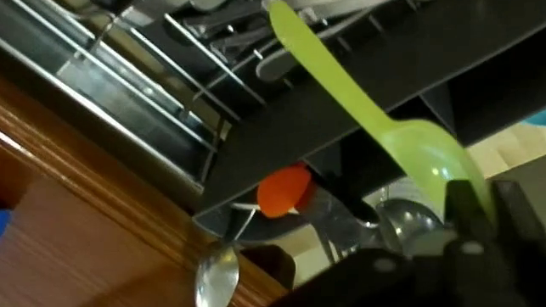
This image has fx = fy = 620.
> Estimate the camera's range to the grey cutlery holder at 523,0. Report lengths in mm.
344 mm.
> How much further from the lens than the orange-ended utensil at 284,190 is the spot at 148,150, in mm?
91 mm.
> From where the camera sits, does the spot at 101,196 lie nearer than the spot at 299,257? Return a boolean.
True
